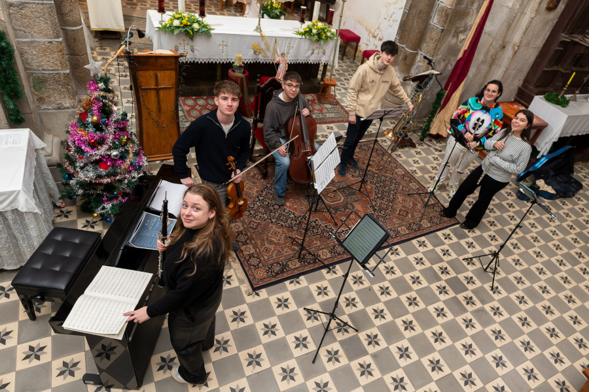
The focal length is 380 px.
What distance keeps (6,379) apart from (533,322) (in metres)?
4.84

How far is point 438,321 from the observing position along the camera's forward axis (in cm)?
386

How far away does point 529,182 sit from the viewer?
629 cm

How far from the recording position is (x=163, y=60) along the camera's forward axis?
14.1ft

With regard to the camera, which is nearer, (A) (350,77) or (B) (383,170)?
(B) (383,170)

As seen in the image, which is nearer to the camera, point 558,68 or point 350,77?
point 558,68

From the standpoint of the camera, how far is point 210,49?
19.6 ft

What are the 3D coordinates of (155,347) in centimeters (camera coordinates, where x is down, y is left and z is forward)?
(126, 116, 317)

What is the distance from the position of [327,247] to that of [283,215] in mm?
683

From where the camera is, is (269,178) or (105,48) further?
(105,48)

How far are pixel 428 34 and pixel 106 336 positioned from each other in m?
6.21

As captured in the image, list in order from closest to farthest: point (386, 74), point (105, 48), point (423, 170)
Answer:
1. point (386, 74)
2. point (423, 170)
3. point (105, 48)

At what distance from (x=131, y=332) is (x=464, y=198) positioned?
13.8 feet

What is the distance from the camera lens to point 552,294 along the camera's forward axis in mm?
4414

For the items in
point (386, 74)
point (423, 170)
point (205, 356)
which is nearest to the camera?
point (205, 356)

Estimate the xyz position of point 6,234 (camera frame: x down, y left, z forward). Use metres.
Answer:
(0.33, 2.46, 3.25)

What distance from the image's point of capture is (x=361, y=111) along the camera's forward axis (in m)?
5.12

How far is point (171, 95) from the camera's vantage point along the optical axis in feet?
15.1

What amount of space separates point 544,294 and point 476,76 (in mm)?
4046

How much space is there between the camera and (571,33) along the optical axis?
20.5 feet

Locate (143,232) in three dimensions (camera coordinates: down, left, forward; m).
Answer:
(0.30, 1.24, 3.12)

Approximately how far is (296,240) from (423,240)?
5.37 ft

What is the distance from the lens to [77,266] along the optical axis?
10.2ft
